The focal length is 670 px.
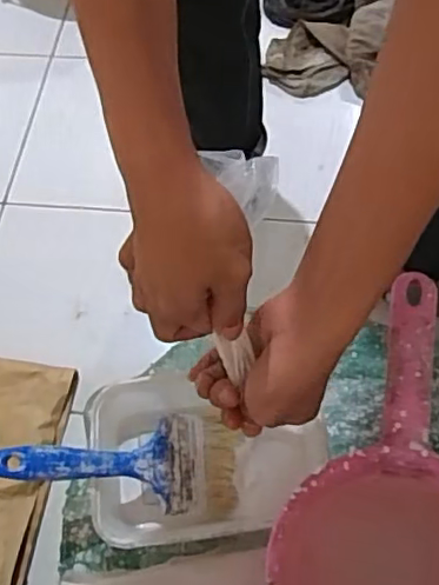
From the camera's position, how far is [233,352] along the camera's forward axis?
0.427 m

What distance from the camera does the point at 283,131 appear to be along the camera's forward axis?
3.432 ft

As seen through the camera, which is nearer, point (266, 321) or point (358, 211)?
point (358, 211)

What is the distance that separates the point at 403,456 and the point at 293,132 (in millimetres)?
735

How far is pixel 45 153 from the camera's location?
1012 millimetres

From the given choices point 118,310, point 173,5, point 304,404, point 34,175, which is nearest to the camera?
point 173,5

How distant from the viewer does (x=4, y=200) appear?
3.221 ft

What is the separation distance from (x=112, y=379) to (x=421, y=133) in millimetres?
629

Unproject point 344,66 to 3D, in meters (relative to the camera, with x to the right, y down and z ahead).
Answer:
(0.193, -0.349, 1.031)

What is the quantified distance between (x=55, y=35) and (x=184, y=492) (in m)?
0.889

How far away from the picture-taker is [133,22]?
31.8 centimetres

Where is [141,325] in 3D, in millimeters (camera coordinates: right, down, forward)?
(-103, 44, 887)

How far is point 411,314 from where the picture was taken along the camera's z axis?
42.9 centimetres

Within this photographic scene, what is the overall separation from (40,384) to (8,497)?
135 millimetres

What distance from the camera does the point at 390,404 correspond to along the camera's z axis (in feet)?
1.333

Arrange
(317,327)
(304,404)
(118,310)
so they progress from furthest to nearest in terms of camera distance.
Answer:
(118,310) → (304,404) → (317,327)

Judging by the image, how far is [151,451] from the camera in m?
0.489

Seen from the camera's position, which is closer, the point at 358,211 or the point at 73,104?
the point at 358,211

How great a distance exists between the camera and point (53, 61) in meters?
1.090

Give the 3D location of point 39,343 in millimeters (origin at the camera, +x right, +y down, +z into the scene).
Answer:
(-252, 71, 939)

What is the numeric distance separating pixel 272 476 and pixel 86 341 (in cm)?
43.0

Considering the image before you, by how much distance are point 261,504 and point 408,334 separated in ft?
0.577

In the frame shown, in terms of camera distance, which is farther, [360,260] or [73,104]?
[73,104]
